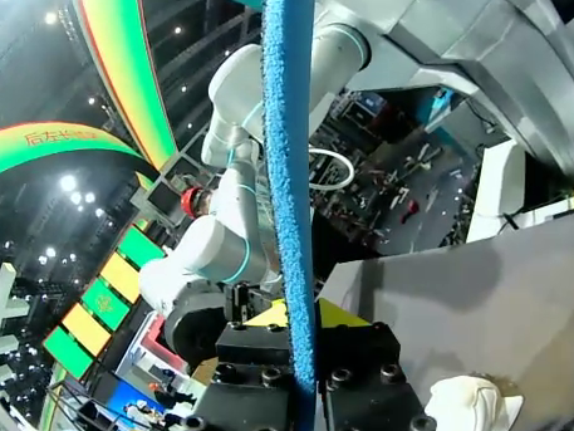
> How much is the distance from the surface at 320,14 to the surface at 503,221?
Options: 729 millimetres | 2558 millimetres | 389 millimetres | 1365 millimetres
729 millimetres
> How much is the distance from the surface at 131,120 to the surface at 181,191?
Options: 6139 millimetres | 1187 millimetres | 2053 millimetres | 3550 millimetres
3550 millimetres
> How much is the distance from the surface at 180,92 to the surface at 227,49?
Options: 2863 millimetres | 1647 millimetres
1647 millimetres
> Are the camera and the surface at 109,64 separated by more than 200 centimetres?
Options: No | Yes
Yes
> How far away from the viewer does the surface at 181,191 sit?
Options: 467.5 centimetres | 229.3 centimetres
229.3 centimetres
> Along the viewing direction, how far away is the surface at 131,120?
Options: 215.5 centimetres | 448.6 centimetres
448.6 centimetres
